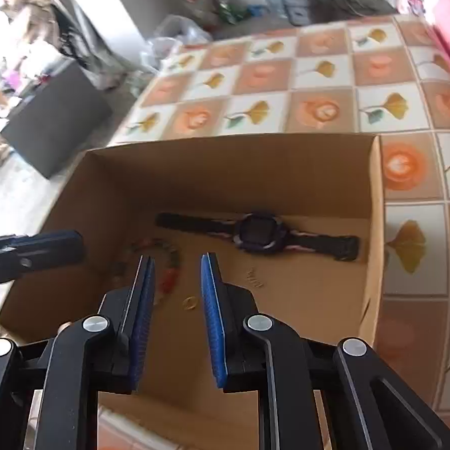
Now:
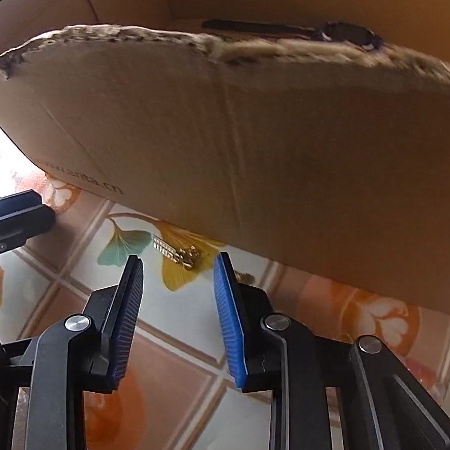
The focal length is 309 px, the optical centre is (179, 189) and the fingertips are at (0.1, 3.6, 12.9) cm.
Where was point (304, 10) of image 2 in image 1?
[228, 200]
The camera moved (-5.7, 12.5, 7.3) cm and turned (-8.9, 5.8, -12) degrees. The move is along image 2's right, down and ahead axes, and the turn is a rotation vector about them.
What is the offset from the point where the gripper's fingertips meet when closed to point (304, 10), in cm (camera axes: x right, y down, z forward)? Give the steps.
In image 1: (228, 200)
Lens distortion: too large to triangulate
Depth by eye ≈ 21.9 cm
Right of the camera ≈ 10.8 cm
Down from the camera ≈ -15.5 cm
From the fingertips = (right, down, depth) - fingertips = (10.8, -15.5, 21.9) - (0.1, 3.6, 12.9) = (10.7, -19.1, 9.0) cm
Between the fingers? no
